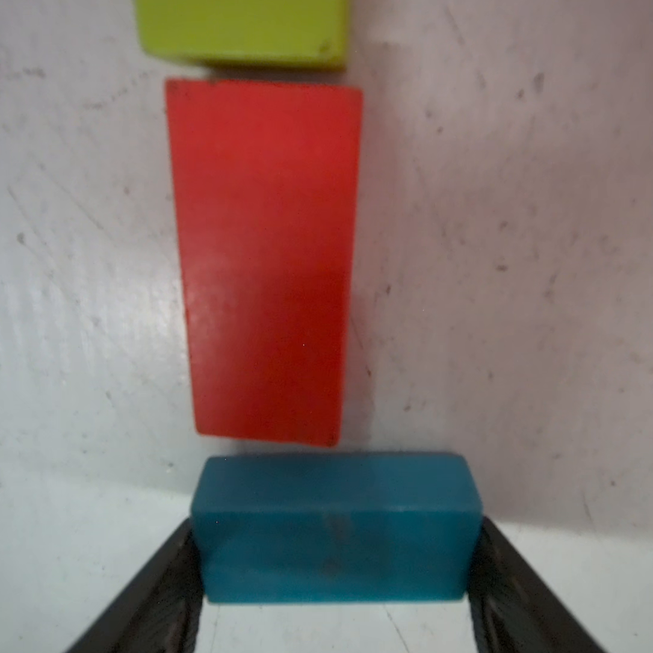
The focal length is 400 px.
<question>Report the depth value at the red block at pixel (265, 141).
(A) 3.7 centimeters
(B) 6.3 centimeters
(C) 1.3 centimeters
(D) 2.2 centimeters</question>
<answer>(B)</answer>
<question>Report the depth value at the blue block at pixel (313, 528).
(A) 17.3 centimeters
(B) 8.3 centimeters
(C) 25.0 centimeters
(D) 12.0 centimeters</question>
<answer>(B)</answer>
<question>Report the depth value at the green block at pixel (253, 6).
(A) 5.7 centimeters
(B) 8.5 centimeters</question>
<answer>(A)</answer>
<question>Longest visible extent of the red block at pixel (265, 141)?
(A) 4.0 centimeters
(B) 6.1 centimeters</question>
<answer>(B)</answer>
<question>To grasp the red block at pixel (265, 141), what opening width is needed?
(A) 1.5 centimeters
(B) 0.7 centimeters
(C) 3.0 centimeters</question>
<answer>(C)</answer>
